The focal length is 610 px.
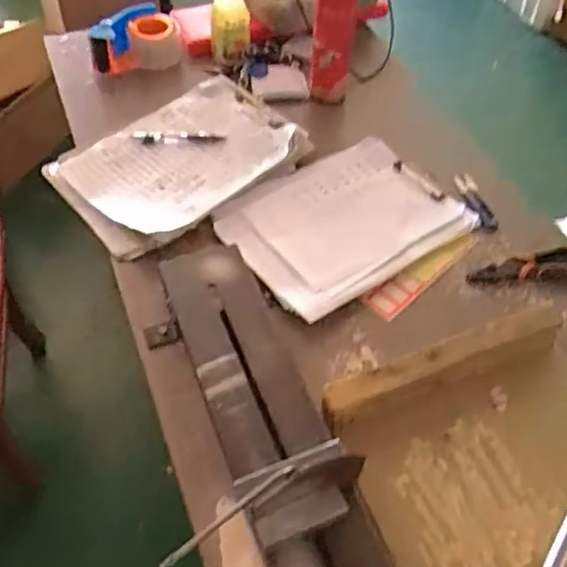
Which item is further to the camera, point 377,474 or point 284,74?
point 284,74

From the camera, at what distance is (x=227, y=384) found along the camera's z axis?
24.15 inches

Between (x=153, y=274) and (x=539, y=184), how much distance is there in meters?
1.713

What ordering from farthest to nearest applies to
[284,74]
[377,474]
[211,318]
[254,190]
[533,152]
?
1. [533,152]
2. [284,74]
3. [254,190]
4. [211,318]
5. [377,474]

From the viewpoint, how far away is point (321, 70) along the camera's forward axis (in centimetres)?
95.1

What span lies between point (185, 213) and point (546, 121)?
1674mm

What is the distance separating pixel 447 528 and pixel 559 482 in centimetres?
12.3

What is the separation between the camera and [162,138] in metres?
0.857

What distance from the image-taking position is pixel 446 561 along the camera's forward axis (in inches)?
21.65

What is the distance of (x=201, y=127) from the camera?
89.4cm

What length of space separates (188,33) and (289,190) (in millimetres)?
373

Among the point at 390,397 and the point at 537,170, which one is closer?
the point at 390,397

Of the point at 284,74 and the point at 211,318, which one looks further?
the point at 284,74

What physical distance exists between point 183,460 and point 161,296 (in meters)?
0.190

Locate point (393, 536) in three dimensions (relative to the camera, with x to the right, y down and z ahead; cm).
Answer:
(10.3, 23.8, 57.1)

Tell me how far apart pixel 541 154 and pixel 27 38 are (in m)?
1.624

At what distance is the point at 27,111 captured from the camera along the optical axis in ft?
5.198

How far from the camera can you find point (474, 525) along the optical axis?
0.569 m

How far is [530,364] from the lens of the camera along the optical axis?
2.172 feet

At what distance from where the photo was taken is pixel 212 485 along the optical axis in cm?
63.9

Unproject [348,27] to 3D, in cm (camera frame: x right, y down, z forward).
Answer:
(9.4, -37.1, 87.6)

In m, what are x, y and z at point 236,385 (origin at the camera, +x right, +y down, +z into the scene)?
(-0.048, 0.103, 0.612)

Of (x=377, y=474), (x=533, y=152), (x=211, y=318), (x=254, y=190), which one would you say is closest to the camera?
(x=377, y=474)
